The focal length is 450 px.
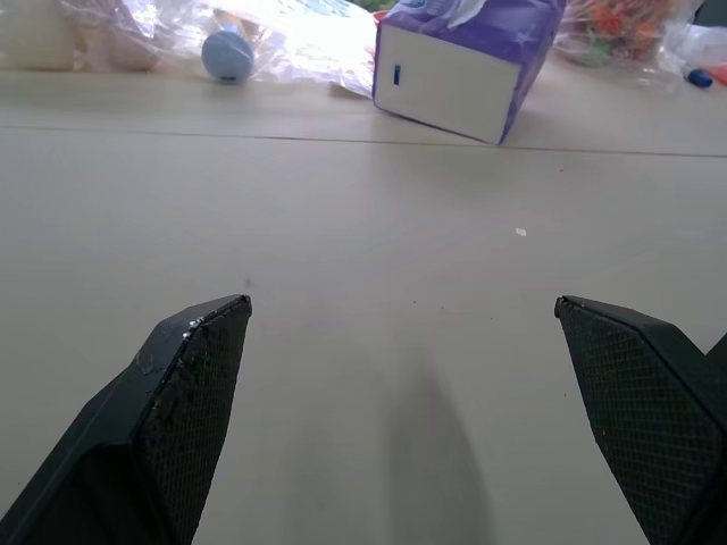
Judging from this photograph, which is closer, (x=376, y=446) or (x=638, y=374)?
(x=638, y=374)

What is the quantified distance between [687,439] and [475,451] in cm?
6.6

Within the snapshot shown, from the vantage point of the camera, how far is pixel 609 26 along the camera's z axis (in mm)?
405

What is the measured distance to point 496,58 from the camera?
0.770 ft

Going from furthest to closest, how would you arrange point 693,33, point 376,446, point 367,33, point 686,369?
1. point 693,33
2. point 367,33
3. point 376,446
4. point 686,369

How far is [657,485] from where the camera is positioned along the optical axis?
0.217 feet

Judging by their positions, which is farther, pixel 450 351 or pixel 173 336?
pixel 450 351

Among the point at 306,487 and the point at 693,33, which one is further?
the point at 693,33

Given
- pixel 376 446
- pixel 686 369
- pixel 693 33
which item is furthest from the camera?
pixel 693 33

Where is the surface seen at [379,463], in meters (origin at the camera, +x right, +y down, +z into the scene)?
(0.004, 0.048, 0.114)

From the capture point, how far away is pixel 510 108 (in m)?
0.252

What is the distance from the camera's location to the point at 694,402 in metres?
0.061

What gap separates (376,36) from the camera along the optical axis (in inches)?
10.19

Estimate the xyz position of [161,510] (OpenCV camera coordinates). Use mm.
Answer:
(-28, 32, 61)

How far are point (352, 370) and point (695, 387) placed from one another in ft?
0.287

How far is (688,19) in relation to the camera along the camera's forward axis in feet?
1.382

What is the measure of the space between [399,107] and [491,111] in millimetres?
56

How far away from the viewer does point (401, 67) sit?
260 mm

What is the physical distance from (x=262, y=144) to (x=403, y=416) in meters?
0.168

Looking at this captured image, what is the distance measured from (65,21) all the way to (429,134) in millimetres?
235

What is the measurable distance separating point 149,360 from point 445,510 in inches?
3.15

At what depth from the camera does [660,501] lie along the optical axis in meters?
0.065

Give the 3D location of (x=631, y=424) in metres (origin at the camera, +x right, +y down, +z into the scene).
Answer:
(0.044, 0.024, 0.073)
